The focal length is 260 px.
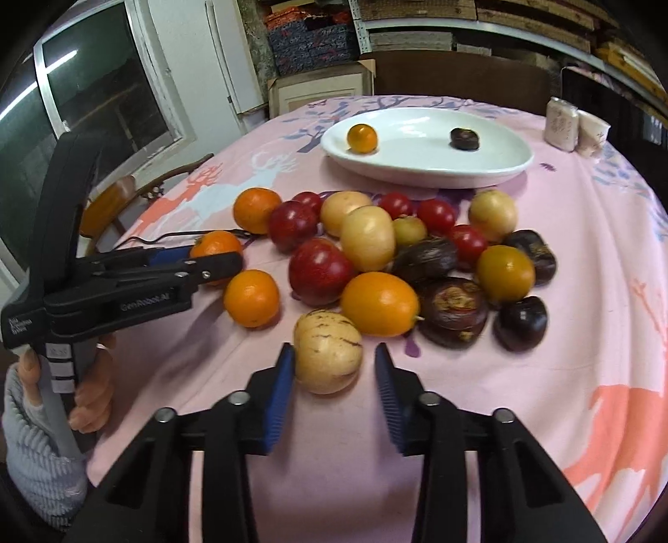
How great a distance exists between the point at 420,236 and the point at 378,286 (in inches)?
2.39

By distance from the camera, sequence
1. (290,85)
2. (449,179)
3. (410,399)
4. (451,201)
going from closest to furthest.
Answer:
(410,399) < (449,179) < (451,201) < (290,85)

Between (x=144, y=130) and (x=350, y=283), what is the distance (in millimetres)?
1462

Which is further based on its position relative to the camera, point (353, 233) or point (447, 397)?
point (353, 233)

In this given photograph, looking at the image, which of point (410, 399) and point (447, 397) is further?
point (447, 397)

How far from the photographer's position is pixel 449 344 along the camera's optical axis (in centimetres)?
12.4

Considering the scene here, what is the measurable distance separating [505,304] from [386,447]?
98 mm

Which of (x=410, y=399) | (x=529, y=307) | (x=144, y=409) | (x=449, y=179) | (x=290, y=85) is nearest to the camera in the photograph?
(x=410, y=399)

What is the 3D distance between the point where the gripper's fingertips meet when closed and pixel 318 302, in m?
0.038

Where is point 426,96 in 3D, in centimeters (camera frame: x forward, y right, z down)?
(48.1, 22.5, -46.8)

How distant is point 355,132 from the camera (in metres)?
0.263

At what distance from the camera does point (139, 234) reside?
11.50 inches

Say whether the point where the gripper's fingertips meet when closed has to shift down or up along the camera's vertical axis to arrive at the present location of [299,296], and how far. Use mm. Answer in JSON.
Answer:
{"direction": "up", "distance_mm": 30}

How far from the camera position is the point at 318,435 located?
113mm

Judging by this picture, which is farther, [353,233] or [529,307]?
[353,233]

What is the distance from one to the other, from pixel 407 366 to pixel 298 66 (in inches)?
65.43

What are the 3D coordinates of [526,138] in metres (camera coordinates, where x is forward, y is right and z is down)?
(0.295, 0.327, -0.253)

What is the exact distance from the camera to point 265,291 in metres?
0.149

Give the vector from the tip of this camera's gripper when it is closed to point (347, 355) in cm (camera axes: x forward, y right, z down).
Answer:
(-2.0, 0.4, -0.6)

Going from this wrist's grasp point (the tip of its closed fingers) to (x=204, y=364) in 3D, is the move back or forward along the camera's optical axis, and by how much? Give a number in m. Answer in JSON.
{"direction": "forward", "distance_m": 0.022}

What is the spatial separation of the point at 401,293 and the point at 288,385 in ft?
0.225

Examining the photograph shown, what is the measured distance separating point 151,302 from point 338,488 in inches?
4.94

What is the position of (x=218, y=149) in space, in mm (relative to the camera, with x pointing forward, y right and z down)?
(1155, -640, -744)

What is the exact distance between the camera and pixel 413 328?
0.472 feet

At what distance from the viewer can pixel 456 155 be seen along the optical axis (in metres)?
0.254

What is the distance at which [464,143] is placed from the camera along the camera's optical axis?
25.1cm

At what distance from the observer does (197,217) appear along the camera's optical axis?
279mm
